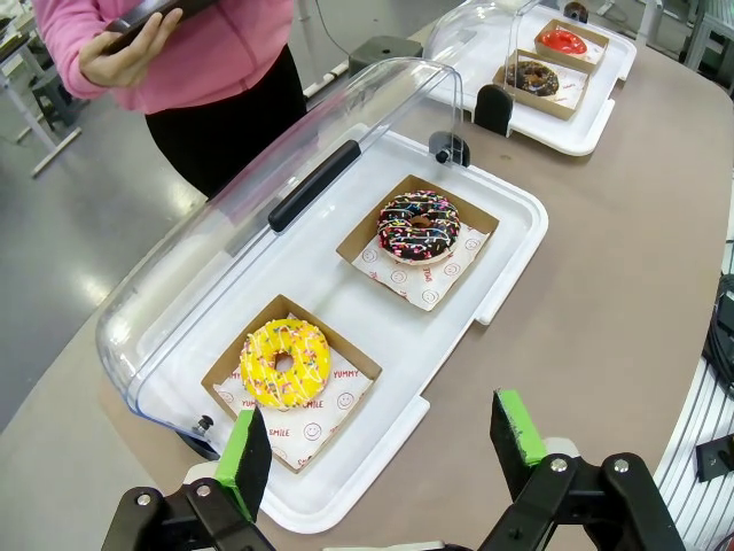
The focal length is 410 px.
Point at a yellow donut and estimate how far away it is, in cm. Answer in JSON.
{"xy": [296, 339], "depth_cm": 40.8}
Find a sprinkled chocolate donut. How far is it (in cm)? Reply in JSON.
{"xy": [419, 226], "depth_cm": 45.5}
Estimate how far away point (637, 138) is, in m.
0.54
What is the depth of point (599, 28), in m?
0.68
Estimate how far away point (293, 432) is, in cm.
39.1
